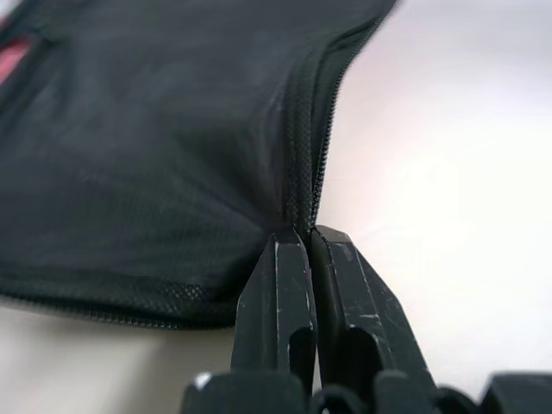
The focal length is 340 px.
Q: The surface at (64, 342) — depth?
A: ~99 mm.
Q: depth from camera for the surface at (424, 365)
A: ~58 mm.
Q: What's the range from the camera to the surface at (40, 24)?
A: ~197 mm.
Q: depth of the surface at (153, 238)
A: ~110 mm.
Q: Give me the direct distance from the surface at (64, 342) to the surface at (224, 186).
A: ~67 mm.
